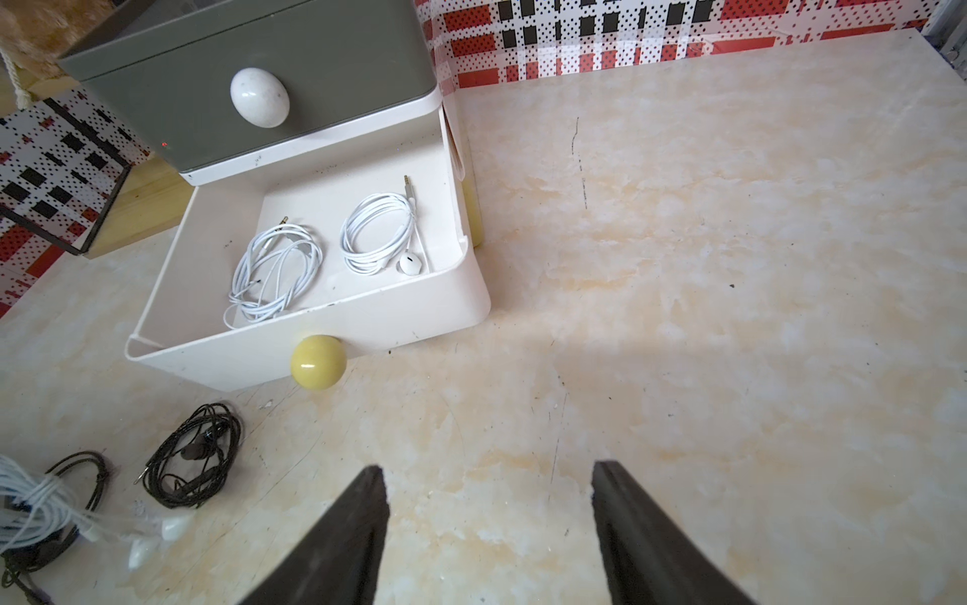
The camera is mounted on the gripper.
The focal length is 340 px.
[request] how far away is the yellow knob located at (x=318, y=362) from the camera in this shot
Give it in inches. Format: JSON
[reply] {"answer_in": 7.2}
[request] Check whether the end effector's approach axis comes within 1.9 in of the yellow knob located at (x=318, y=362). Format: JSON
[reply] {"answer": false}
